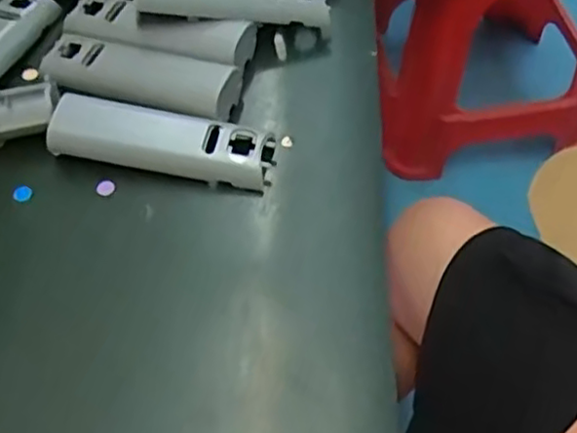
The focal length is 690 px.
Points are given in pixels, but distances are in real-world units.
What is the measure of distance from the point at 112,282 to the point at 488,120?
103.6cm

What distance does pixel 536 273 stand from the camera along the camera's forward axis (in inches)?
20.42

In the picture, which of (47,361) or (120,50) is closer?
(47,361)

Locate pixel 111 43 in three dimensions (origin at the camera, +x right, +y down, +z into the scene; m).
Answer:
(-0.094, -0.092, 0.366)

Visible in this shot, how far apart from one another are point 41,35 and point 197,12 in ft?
0.314

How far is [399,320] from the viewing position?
687 millimetres

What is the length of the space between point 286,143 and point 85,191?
0.099 metres

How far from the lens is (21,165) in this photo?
13.22 inches

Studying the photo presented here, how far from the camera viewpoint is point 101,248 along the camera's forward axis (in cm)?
31.4

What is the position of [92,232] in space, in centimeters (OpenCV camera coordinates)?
(-9.0, 0.7, 31.8)

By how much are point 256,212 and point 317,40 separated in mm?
121

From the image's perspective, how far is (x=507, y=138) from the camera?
126.2cm

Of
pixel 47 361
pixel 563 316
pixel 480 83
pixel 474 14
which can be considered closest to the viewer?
pixel 47 361

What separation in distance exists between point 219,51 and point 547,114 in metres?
1.016

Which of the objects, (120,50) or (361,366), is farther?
(120,50)

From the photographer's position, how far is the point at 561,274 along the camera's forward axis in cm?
52.0

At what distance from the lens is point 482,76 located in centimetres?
167.0

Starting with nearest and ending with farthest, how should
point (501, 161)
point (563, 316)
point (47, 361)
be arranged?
point (47, 361)
point (563, 316)
point (501, 161)

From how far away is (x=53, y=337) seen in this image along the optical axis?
0.955 feet

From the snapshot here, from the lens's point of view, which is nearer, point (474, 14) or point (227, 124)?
point (227, 124)

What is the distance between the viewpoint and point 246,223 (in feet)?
1.062

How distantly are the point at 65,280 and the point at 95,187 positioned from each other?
0.048 metres

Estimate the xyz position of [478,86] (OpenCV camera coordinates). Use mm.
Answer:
(471, -323, 1701)
